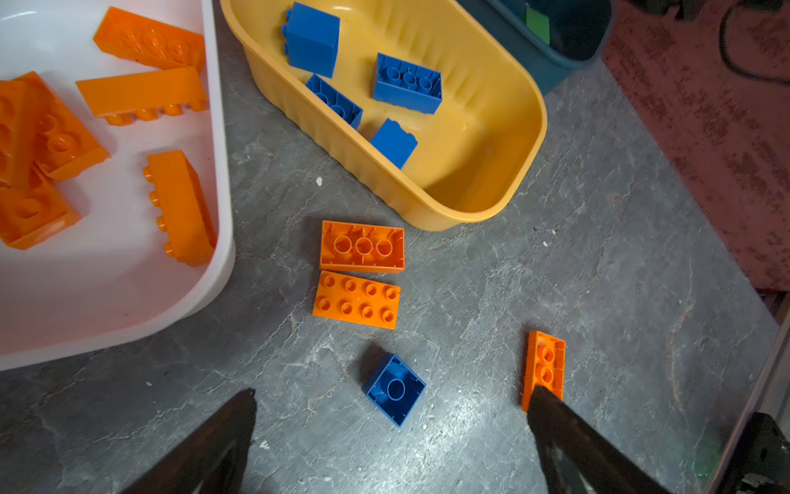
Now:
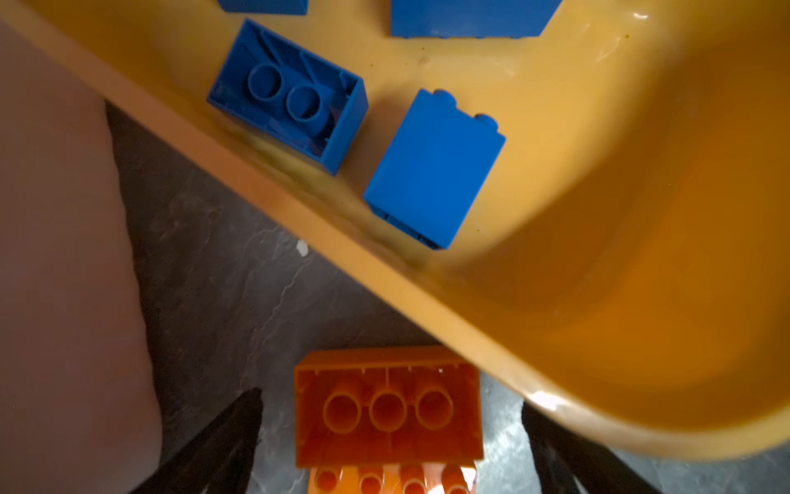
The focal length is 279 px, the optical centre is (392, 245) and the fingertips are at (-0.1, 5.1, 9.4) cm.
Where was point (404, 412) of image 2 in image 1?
[371, 248]
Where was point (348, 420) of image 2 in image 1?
[345, 249]
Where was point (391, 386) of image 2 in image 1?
[366, 236]
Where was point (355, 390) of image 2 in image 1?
[349, 236]
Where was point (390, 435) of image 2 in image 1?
[363, 257]
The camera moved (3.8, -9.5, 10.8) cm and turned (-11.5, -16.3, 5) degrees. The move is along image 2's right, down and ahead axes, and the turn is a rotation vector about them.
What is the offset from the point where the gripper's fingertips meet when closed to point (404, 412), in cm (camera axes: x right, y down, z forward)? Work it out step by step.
In image 1: (371, 248)
Lens distortion: small
Without the rotation = (371, 248) rotated by (11.5, 16.3, -5) degrees = (450, 189)
Shift in y = 189 - 412 = -223 px
Pixels from centre = 189 - 245 = -56 px
Depth = (focal length * move down - pixels from centre * move ahead) / shift = (279 * (-9.5) - (-56) * 10.8) / (-223) = (-2650.5 - (-604.8)) / (-223) = -2045.7 / (-223) = 9.2 cm
Right of the camera: about 0.4 cm
Down from the camera: about 5.1 cm
From the fingertips = (right, down, depth) - fingertips = (0.4, 5.1, 9.2) - (-0.1, 5.1, 9.4) = (0.5, 0.0, -0.2) cm
Between the fingers? yes
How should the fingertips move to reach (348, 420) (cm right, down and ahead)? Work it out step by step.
In image 1: (345, 249)
Lens distortion: small
Without the rotation = (345, 249) rotated by (11.5, 16.3, -5) degrees = (423, 193)
Shift in y = 193 - 420 = -227 px
Pixels from centre = 193 - 245 = -52 px
Depth = (focal length * move down - pixels from centre * move ahead) / shift = (279 * (-9.5) - (-52) * 10.8) / (-227) = (-2650.5 - (-561.6)) / (-227) = -2088.9 / (-227) = 9.2 cm
Right of the camera: about -1.4 cm
Down from the camera: about 5.4 cm
From the fingertips = (right, down, depth) - fingertips = (-1.4, 5.4, 9.2) - (-0.1, 5.1, 9.4) = (-1.3, 0.3, -0.2) cm
Between the fingers? yes
